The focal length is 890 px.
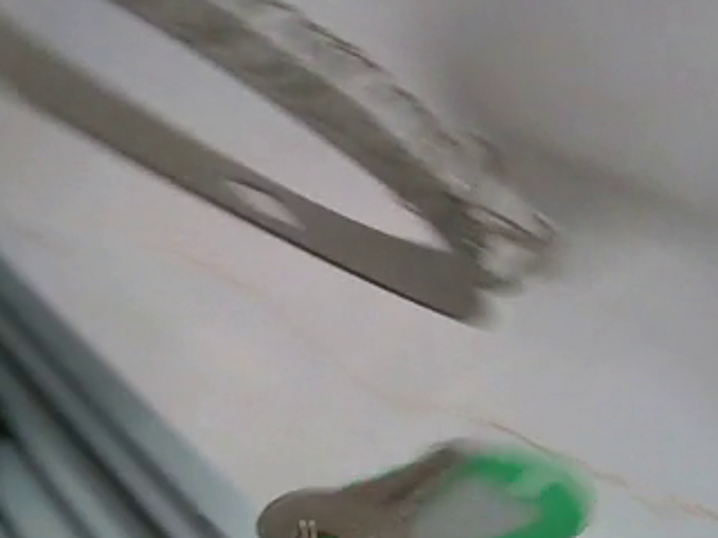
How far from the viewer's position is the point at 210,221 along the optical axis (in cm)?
30.8

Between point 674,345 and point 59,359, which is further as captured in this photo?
point 59,359

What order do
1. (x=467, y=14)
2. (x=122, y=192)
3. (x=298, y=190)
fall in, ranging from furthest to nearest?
1. (x=122, y=192)
2. (x=298, y=190)
3. (x=467, y=14)

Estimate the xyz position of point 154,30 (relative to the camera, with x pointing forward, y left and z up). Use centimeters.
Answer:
(35.1, 8.2, 9.6)

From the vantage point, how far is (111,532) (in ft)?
1.027

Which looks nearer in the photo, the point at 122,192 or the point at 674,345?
the point at 674,345

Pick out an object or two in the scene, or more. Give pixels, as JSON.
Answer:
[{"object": "keys", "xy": [487, 516]}]

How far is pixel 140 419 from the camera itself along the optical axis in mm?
314

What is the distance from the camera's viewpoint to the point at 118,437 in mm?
320

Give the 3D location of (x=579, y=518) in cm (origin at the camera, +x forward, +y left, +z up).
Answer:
(20.8, -5.1, -5.8)

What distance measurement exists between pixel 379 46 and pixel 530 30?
0.051 meters

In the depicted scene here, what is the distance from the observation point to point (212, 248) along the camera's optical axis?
0.305 metres

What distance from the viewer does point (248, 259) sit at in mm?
293

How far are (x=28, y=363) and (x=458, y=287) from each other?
0.697 ft

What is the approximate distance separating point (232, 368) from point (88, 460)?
0.083 meters

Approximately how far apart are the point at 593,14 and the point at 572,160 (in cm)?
3.9

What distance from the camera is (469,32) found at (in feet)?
0.832

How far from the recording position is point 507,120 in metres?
0.241
